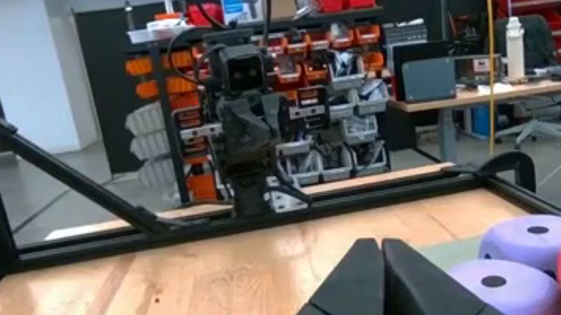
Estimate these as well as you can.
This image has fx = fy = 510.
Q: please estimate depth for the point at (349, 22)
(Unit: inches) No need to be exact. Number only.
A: 89
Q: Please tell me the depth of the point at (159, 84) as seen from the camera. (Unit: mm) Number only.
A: 2629
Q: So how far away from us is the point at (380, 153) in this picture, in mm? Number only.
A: 2425
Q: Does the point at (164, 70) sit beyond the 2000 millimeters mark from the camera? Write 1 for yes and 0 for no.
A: 1
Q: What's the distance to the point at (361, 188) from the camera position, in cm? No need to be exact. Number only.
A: 82
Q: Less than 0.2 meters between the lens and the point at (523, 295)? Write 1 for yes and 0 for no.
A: 0
